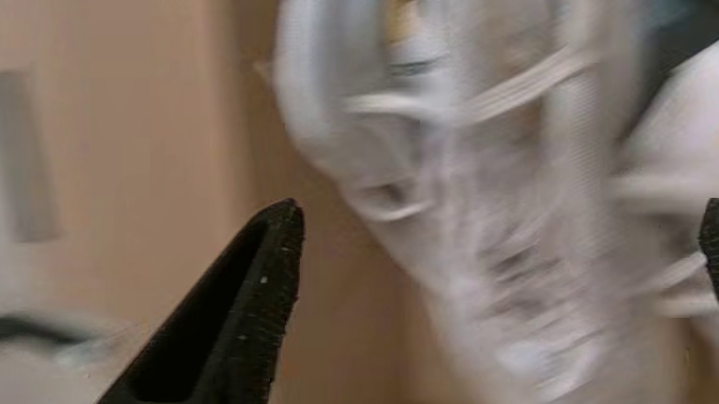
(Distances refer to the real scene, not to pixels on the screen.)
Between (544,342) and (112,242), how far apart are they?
369 millimetres

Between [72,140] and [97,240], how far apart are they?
0.08m

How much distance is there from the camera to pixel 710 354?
0.25m

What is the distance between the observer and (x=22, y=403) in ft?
2.26

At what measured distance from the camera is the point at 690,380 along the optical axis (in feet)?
0.84

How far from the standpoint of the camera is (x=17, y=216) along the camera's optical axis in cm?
58.8

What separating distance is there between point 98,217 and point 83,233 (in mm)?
32

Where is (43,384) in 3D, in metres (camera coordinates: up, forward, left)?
(-0.185, 0.647, 0.313)

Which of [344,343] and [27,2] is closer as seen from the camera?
[344,343]

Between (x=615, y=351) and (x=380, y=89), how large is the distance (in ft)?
0.48

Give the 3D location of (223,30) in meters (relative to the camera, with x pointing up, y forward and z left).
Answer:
(0.064, 0.240, 0.050)

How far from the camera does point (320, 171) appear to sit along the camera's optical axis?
0.27 m

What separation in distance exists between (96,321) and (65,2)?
26.2 cm

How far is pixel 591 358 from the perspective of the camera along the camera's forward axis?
24.3 centimetres

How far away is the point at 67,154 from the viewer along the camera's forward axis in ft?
1.67

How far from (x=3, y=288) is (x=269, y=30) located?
1.700ft

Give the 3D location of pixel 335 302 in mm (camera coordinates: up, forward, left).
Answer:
(-49, 295, 11)

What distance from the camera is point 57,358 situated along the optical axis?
61.7cm

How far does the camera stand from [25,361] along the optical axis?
0.66m
